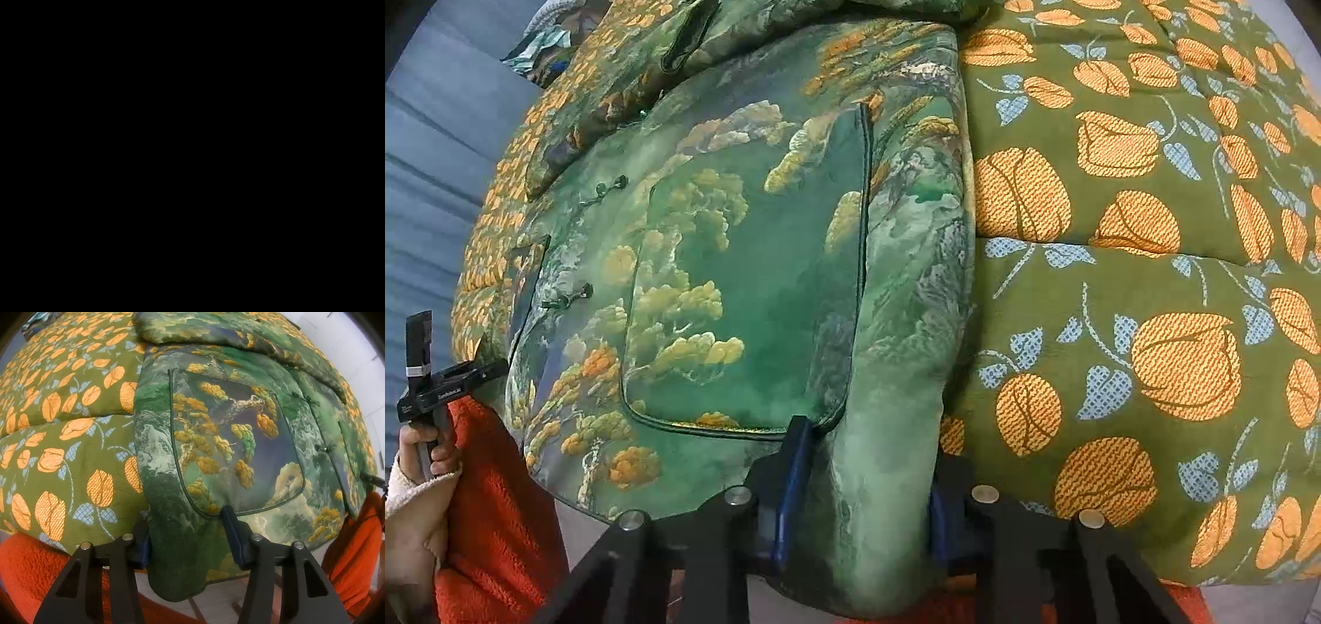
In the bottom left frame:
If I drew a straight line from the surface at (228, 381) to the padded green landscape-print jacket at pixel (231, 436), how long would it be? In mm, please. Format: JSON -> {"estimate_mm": 78}
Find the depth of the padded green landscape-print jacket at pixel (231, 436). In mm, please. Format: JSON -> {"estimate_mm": 127}
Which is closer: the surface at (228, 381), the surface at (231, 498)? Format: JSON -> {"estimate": "surface at (231, 498)"}
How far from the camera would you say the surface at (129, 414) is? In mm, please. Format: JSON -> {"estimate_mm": 145}
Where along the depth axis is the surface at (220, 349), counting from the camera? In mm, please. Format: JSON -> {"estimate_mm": 168}
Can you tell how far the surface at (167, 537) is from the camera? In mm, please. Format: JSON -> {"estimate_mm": 90}
